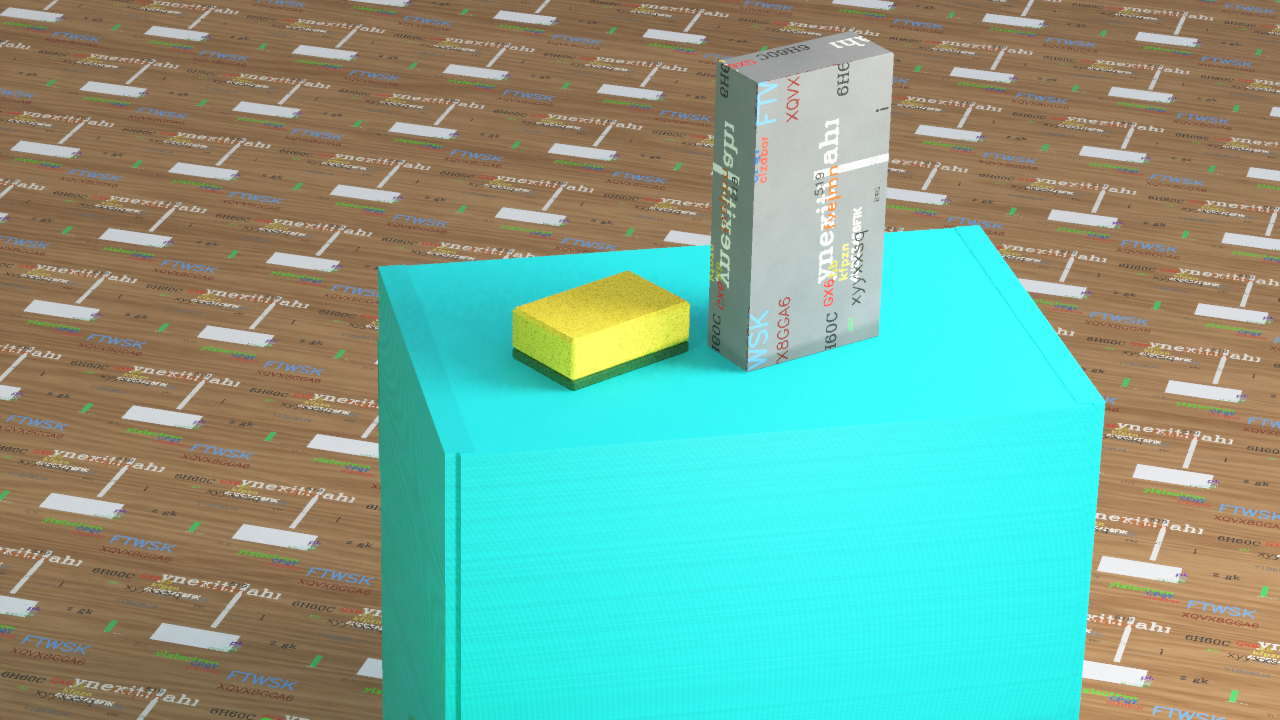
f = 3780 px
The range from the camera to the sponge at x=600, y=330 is 2.10 m.
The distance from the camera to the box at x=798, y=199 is 2.10 m.
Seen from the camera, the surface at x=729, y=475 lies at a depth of 2.07 m.
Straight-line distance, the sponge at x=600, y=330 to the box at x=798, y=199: 0.13 m.
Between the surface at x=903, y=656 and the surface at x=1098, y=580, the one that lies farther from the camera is the surface at x=1098, y=580.
